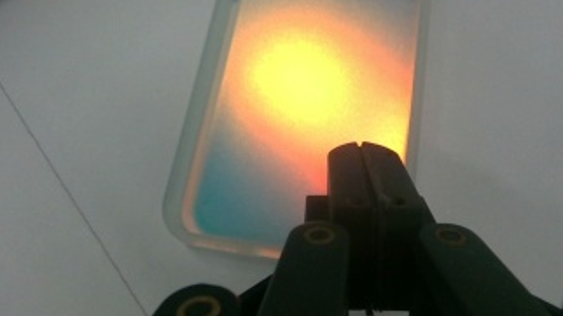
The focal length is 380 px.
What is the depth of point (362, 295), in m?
0.076
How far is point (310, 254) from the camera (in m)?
0.065
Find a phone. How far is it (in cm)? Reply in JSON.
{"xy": [308, 84], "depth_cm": 12.7}
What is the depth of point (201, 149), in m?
0.126
